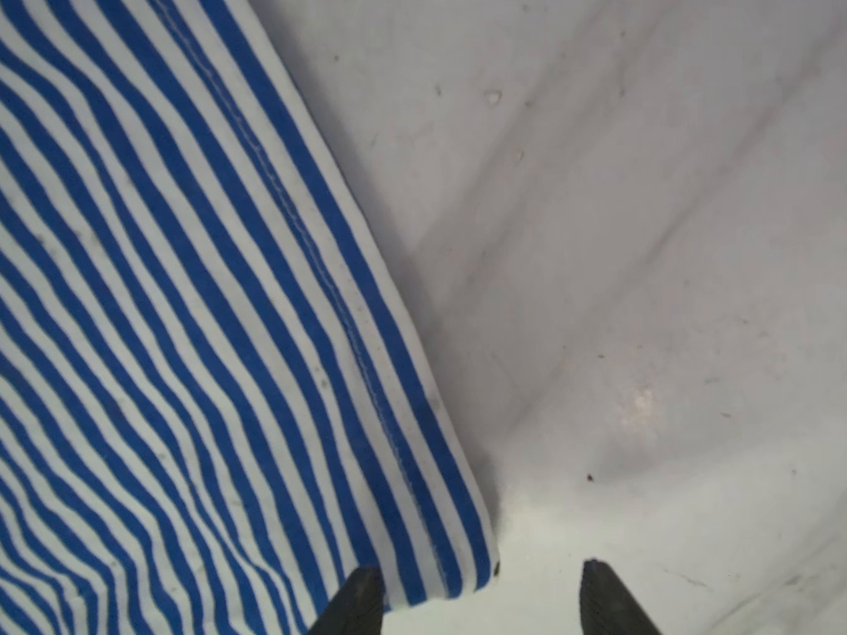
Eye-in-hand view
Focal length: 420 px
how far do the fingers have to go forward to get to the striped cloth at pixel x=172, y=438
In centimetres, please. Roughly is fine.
3
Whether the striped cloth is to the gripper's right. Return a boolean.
false
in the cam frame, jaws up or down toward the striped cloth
up
